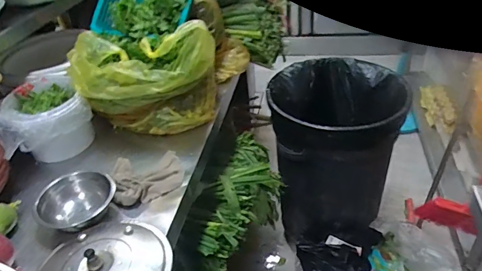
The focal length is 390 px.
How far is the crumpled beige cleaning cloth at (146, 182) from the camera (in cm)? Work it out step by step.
Endpoints: (111, 175), (184, 175)
Real size ≈ 17.9 cm
Size in pixels = 184 - 111 = 73 px
Distance = focal length · real size / size in pixels = 390 · 17.9 / 73 = 95.6 cm
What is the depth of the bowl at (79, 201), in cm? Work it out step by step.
Endpoints: (35, 201), (111, 201)
Real size ≈ 17.1 cm
Size in pixels = 111 - 35 = 76 px
Distance = focal length · real size / size in pixels = 390 · 17.1 / 76 = 87.8 cm
